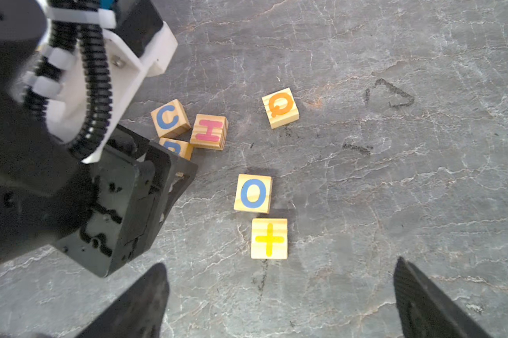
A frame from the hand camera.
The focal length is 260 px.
Estimate the block at x=268, y=228's real width, not how big it looks in the image. A rough figure will do. Tell me briefly.
Side to side, the width of the block at x=268, y=228 is about 30 millimeters.
Give the depth of the block at x=268, y=228 relative to the camera. A rough figure will do. Tell me briefly.
The depth of the block at x=268, y=228 is 220 millimeters.
